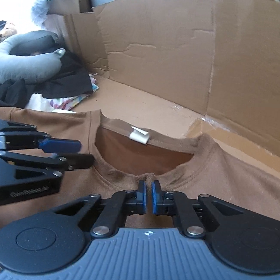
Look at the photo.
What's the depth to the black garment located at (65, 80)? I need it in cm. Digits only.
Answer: 37.9
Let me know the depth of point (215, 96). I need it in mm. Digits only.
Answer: 240
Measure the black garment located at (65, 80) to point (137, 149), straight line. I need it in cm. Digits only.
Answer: 31.0
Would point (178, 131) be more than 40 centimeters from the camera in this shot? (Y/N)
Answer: N
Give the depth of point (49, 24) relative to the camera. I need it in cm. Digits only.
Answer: 39.6
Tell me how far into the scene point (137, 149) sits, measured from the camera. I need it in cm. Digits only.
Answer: 21.3
